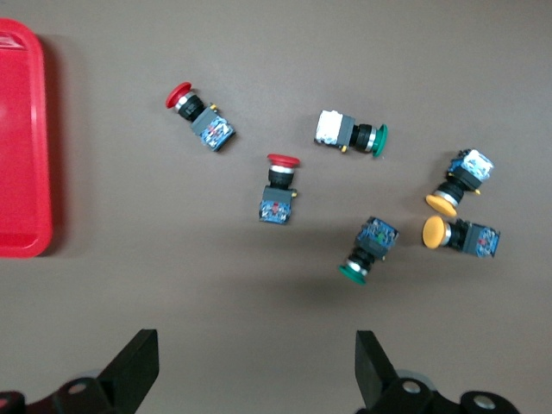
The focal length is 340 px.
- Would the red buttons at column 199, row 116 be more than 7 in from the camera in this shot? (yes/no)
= Yes.
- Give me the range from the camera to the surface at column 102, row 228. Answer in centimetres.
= 41.4
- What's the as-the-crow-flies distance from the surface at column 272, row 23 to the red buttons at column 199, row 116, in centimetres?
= 13.8
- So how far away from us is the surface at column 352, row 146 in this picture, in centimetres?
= 38.6
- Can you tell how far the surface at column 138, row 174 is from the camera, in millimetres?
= 405
